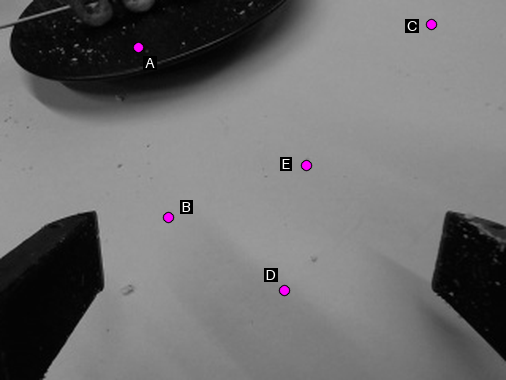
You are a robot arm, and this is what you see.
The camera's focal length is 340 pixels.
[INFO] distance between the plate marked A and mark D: 17 cm
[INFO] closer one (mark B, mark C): mark B
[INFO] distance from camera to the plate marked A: 21 cm
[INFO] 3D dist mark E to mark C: 12 cm
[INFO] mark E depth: 15 cm
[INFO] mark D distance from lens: 12 cm
